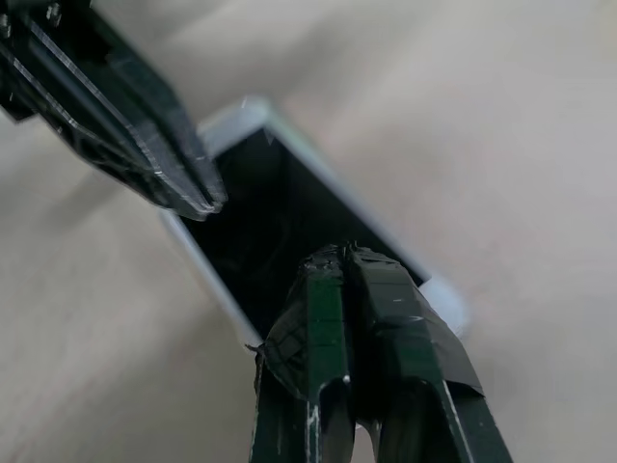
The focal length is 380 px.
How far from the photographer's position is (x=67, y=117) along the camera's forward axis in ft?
0.303

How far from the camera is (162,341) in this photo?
11.5 cm

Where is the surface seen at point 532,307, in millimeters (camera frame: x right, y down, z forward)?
(65, 21, 106)

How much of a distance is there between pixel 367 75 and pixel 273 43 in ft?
0.146

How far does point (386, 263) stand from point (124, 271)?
9.0 cm

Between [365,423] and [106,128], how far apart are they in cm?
8.6

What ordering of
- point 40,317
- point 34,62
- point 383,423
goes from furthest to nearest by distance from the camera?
point 40,317
point 34,62
point 383,423

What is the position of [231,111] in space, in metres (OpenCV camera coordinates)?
(-0.028, -0.047, 0.148)

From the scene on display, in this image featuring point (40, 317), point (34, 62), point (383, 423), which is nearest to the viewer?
point (383, 423)

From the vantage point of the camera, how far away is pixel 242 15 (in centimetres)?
17.2

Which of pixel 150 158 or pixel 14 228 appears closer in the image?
pixel 150 158

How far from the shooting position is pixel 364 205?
0.124 metres

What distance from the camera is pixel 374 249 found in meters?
0.116

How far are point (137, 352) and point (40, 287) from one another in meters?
0.044

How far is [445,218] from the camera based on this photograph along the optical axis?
4.72 inches

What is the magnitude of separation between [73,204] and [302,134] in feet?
0.289

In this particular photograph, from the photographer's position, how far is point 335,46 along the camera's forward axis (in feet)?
0.528

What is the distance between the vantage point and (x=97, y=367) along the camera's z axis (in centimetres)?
11.4

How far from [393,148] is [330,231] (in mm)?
39

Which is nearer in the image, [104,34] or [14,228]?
[104,34]

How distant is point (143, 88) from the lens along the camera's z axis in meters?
0.098

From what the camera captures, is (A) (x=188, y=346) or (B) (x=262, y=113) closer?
(A) (x=188, y=346)

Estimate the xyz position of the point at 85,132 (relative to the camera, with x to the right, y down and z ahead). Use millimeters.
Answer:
(-53, -24, 92)
